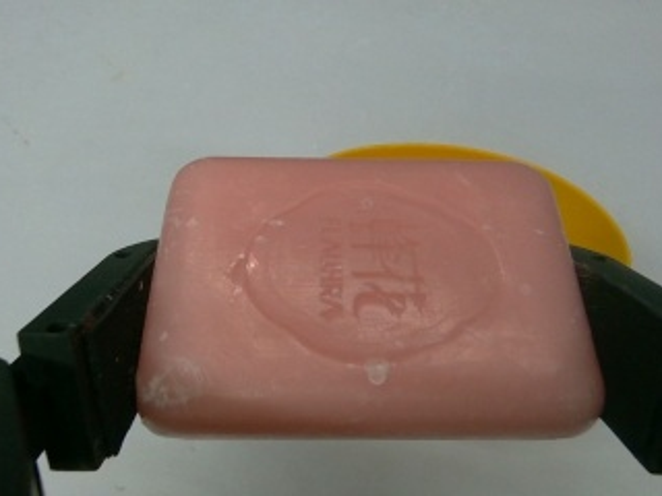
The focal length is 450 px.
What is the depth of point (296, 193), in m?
0.085
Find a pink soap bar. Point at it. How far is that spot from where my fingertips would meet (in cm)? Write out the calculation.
Where the fingertips would meet: at (351, 282), depth ≈ 11.2 cm
Pink soap bar: at (367, 311), depth ≈ 7.4 cm
Forward = object depth - fingertip depth = 7.4 - 11.2 = -3.8 cm
Right of the fingertips ≈ 0.0 cm
Down from the fingertips ≈ 0.2 cm
Total distance = √(forward² + right² + down²) = √((-3.8)² + 0.0² + 0.2²) = 3.8 cm
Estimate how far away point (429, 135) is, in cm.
24.2
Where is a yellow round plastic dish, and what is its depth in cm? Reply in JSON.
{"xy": [594, 232], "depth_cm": 15.8}
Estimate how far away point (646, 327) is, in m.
0.071
